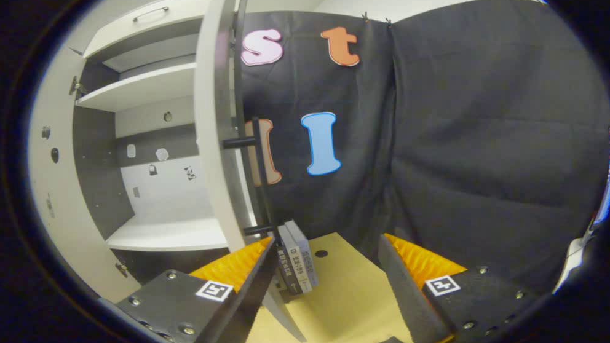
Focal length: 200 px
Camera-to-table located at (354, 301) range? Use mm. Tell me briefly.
It's roughly 453mm from the lens.

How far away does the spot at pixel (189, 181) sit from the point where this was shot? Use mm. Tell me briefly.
Depth: 500mm.

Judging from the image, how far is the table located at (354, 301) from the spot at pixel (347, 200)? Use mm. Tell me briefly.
486mm or so.

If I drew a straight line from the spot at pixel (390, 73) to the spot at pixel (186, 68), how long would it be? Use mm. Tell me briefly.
Looks like 800mm.

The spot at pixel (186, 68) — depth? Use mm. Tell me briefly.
253mm.

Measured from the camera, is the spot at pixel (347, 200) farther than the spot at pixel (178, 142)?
yes

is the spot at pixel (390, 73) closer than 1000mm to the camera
yes

